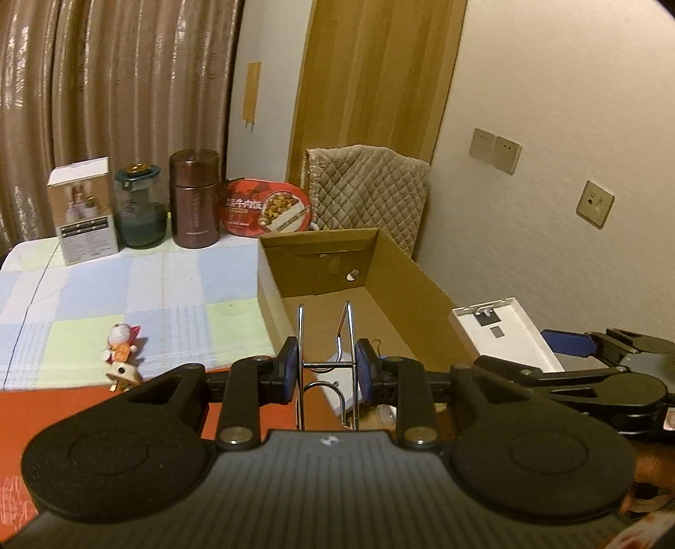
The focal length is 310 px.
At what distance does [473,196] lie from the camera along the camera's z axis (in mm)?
863

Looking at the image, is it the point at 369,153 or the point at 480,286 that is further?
the point at 480,286

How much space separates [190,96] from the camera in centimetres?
119.0

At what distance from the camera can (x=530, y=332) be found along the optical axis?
23.1cm

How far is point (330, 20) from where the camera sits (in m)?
0.579

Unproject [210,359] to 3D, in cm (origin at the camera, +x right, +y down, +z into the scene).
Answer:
(-16.8, 12.8, 41.3)

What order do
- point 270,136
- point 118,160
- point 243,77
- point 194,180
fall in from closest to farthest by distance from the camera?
point 194,180 < point 270,136 < point 243,77 < point 118,160

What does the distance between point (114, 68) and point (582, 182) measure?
1749mm

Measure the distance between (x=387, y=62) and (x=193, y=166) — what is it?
0.571 metres

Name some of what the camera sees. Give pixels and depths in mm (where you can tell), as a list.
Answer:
- brown flask [195,199]: 577 mm
- open cardboard box [426,292]: 440 mm
- small cat figurine [121,353]: 343 mm
- red food tin [265,207]: 674 mm
- glass jar [139,207]
- white carton [82,211]: 466 mm

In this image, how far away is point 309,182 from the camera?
75.0 centimetres

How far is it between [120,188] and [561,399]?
0.688 m

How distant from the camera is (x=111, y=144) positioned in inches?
44.69

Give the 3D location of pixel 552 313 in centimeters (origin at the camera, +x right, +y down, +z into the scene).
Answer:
(59.3, 11.8, 68.0)

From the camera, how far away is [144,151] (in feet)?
3.961

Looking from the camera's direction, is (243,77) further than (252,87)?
Yes

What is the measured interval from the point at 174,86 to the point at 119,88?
0.275 meters

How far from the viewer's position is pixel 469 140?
2.733ft
